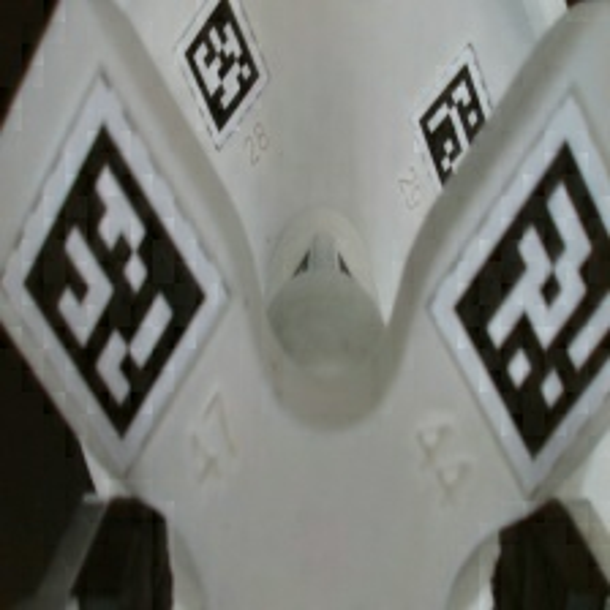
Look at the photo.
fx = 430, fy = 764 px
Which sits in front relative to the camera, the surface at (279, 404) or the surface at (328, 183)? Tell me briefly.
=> the surface at (279, 404)
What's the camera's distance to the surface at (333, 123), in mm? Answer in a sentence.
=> It's roughly 166 mm from the lens.
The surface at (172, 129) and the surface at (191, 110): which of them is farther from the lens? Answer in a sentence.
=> The surface at (191, 110) is more distant.
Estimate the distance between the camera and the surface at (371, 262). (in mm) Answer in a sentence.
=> It's 174 mm away.
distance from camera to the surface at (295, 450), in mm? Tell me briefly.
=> Around 63 mm.
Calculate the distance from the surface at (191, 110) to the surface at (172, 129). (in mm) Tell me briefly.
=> 112 mm or so.
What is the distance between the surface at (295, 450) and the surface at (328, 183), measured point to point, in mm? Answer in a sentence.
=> It comes to 114 mm.
